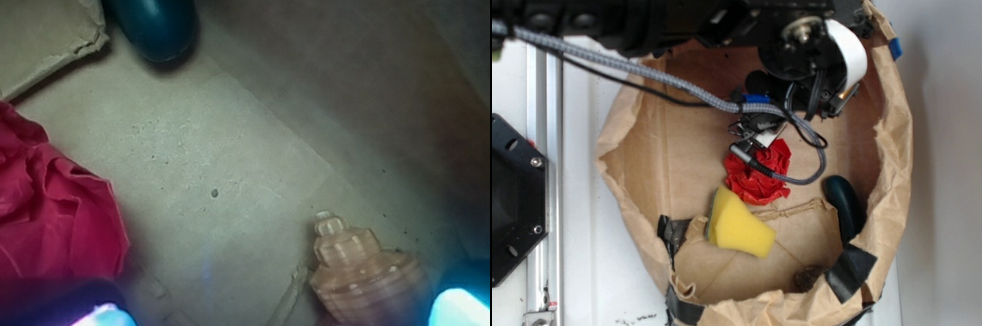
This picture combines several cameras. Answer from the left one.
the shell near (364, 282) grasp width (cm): 3
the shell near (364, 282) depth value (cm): 10
